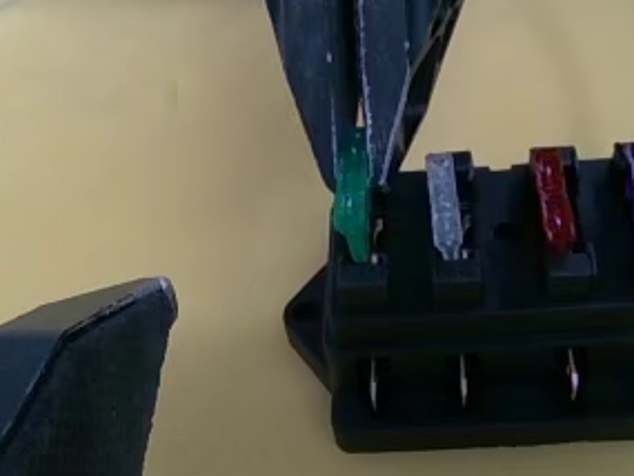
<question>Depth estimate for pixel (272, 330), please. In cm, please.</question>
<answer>Approx. 16.8 cm.</answer>
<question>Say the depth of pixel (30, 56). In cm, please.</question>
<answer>Approx. 22.8 cm.</answer>
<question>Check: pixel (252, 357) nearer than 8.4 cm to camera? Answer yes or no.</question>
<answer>No.</answer>
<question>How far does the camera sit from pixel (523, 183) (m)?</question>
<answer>Approx. 0.147 m.</answer>
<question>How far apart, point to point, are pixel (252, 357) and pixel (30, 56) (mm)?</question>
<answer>Approx. 110 mm.</answer>
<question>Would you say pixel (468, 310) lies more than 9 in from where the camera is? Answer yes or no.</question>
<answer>No.</answer>
